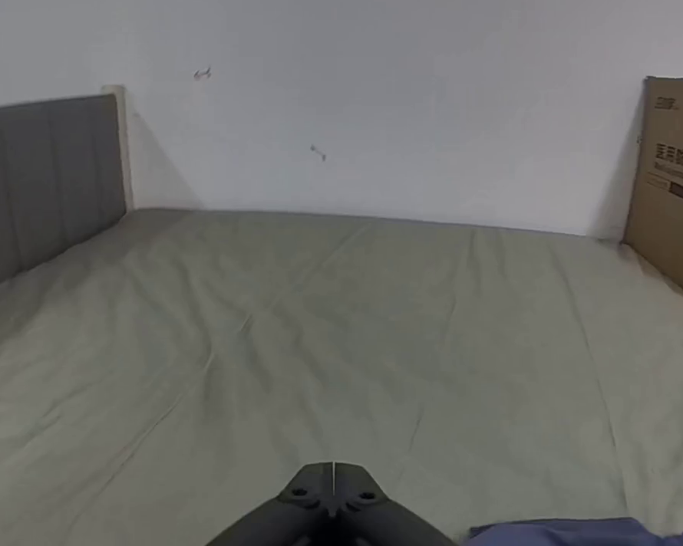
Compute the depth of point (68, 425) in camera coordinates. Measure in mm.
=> 391 millimeters
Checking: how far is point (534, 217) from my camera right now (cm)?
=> 117.1 centimeters
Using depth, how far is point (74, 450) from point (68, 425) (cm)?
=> 4.3 centimeters
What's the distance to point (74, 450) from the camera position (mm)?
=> 360 millimeters
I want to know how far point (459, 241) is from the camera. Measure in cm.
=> 102.4 centimeters
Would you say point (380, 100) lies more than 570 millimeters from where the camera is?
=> yep
